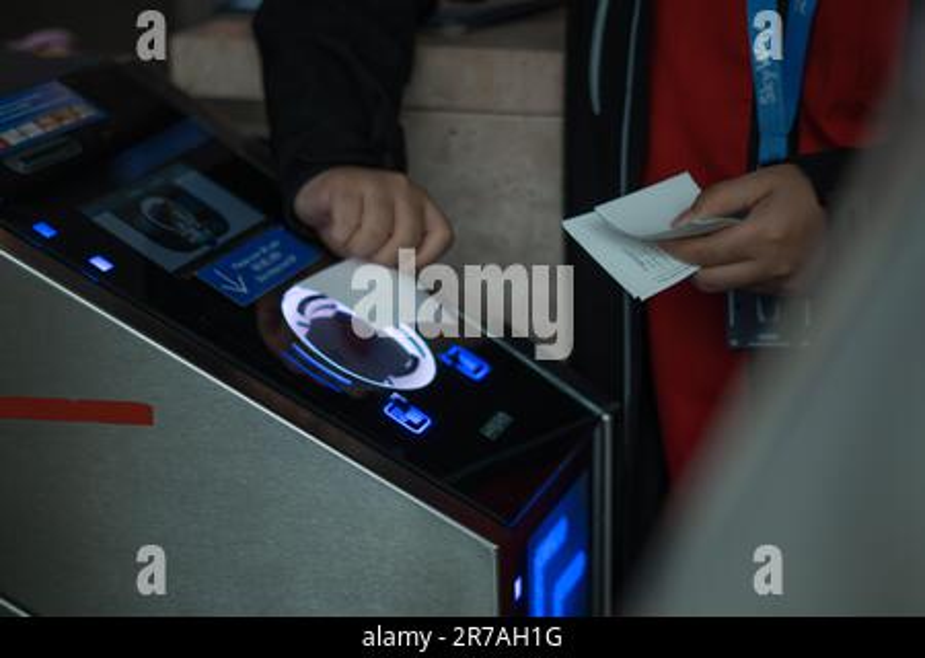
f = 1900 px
In camera coordinates, the id badge has a depth of 1.50m.
Comparing how far pixel [151, 455] and pixel [165, 101] are from the camera, the nearer is pixel [151, 455].
From where the picture was taken, the blue screen display at pixel [562, 558] is about 1.38m away.
The estimated distance from pixel [790, 243] to the id badge at pixel [767, 321] is 0.13m.
Pixel [231, 200] appears at a camera distance of 1.44m.
As the crow flies, the blue screen display at pixel [562, 558] to the stack of paper ticket at pixel [642, 235] is 0.24m.
A string stretched from pixel [231, 200] to pixel [165, 101] would measure 0.12m.
